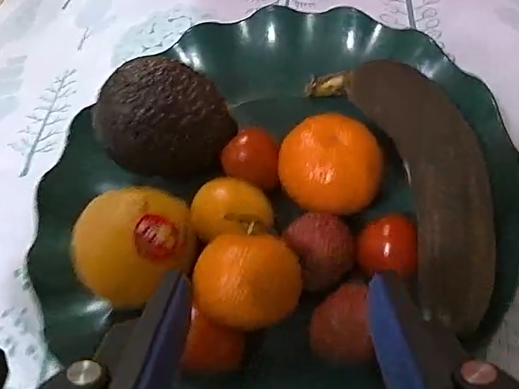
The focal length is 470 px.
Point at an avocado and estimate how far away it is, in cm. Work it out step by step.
Position in the image: (162, 120)
Endpoints: (131, 170), (194, 70)
Size in pixels = sqrt((194 - 131)**2 + (170 - 70)**2) = 118 px
Actual size ~ 5.6 cm
Distance from the camera = focal length * actual size / size in pixels = 470 * 5.6 / 118 = 22.3 cm
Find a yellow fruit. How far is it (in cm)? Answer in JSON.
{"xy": [132, 235], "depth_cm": 17.8}
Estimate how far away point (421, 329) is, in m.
0.09
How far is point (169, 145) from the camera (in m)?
0.21
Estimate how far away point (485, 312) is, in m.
0.15
